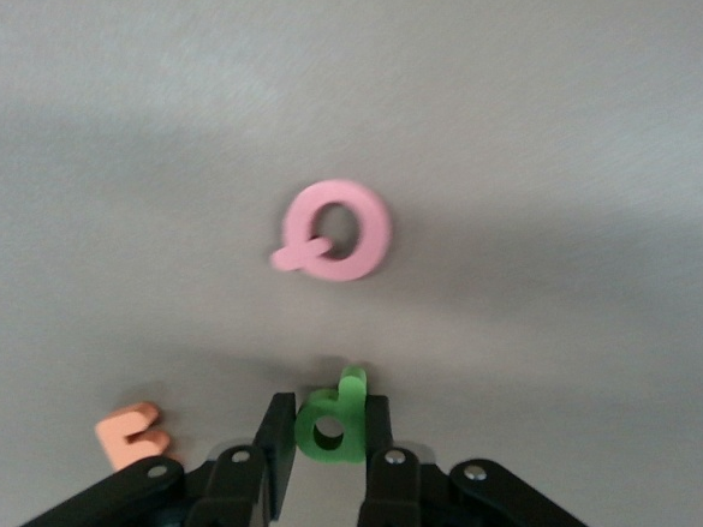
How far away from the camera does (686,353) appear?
0.155 metres

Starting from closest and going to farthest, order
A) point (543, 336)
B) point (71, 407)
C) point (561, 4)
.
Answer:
point (561, 4) < point (543, 336) < point (71, 407)

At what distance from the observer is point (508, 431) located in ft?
0.543

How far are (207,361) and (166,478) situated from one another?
0.209 feet

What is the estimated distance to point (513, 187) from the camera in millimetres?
148

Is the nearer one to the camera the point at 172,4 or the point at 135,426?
the point at 172,4

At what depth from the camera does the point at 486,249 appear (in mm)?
153

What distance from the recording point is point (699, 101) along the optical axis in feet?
0.454

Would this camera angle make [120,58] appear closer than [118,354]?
Yes

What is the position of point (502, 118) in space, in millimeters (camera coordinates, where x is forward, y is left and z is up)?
(144, -47, 45)

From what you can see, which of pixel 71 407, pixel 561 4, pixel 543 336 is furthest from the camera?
pixel 71 407

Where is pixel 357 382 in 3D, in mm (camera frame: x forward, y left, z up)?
(154, -2, -39)

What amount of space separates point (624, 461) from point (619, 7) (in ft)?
0.495

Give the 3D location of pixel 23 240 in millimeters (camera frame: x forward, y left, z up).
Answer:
(165, 116, 8)

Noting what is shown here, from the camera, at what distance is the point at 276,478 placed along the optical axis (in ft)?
0.418

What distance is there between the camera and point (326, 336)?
0.163m

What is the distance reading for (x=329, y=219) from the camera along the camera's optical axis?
0.504ft

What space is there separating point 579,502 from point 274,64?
7.37 inches

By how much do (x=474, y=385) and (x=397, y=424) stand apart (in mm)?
31

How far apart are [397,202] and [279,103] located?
0.161 feet

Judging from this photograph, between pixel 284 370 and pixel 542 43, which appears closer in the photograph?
pixel 542 43

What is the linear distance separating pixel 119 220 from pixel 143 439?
3.17 inches

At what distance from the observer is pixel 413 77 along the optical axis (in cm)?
14.4
